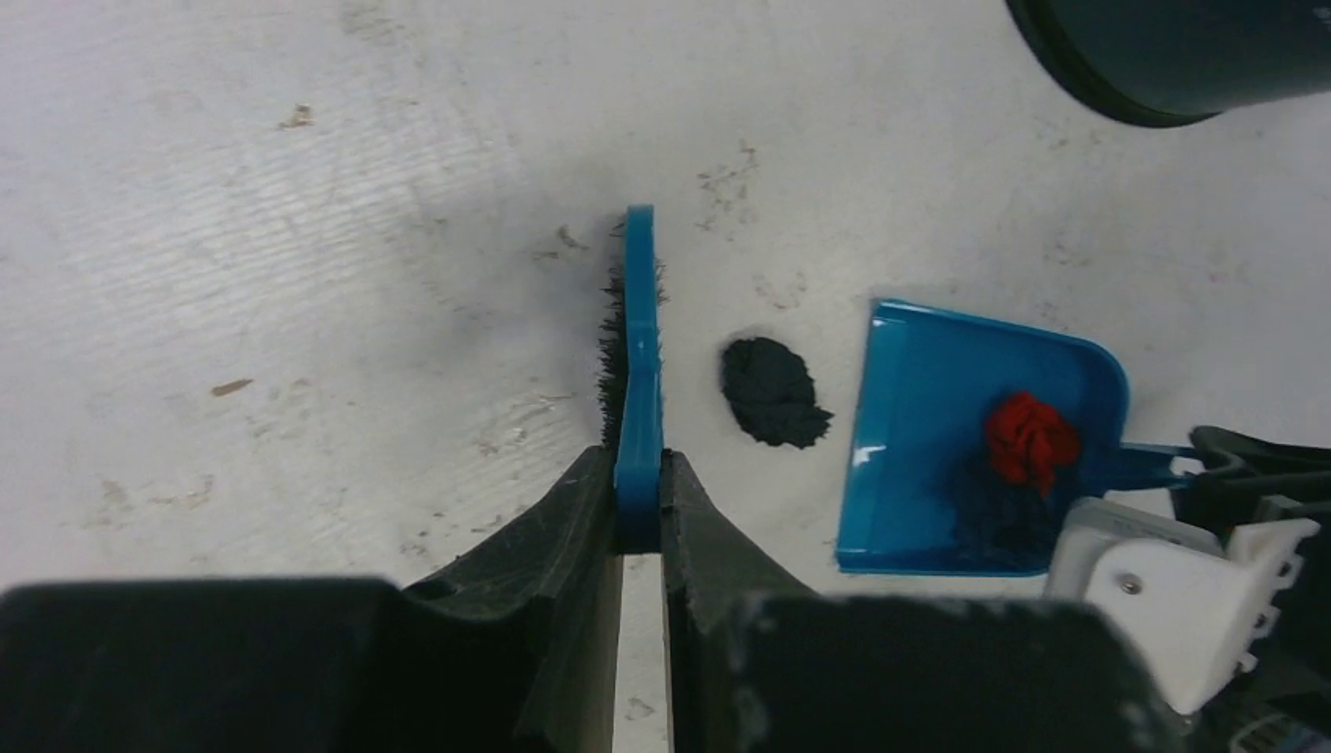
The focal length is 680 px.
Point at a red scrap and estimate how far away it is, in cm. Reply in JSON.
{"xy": [1033, 440], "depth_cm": 32.4}
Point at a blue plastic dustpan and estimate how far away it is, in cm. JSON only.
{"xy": [950, 360], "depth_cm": 31.6}
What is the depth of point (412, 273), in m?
0.239
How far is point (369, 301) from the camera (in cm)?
23.7
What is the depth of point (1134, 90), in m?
0.295
